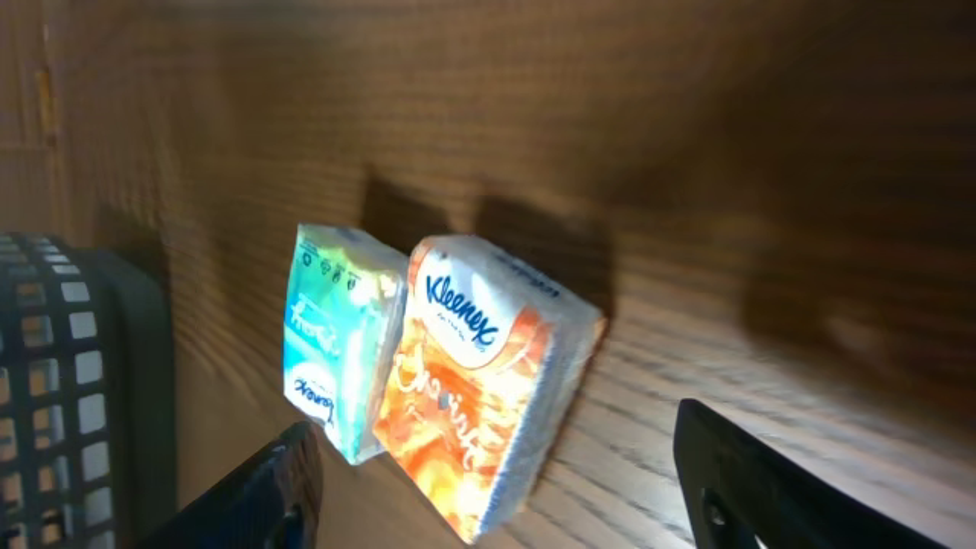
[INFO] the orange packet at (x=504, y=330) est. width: 5.4 cm
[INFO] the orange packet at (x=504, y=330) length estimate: 7.6 cm
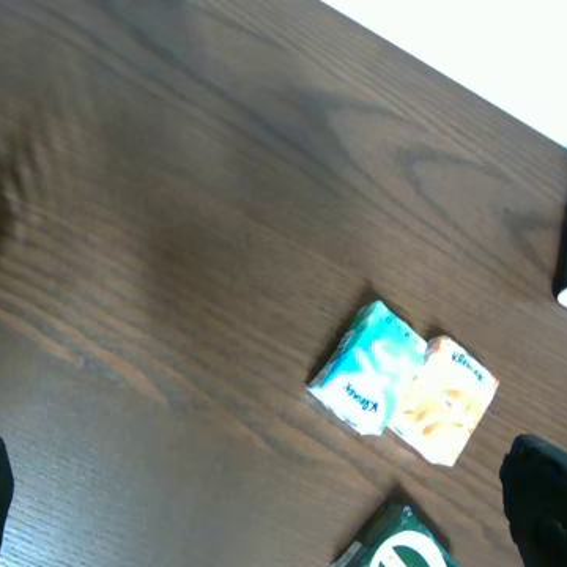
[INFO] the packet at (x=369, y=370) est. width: 4.7 cm
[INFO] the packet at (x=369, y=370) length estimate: 7.7 cm
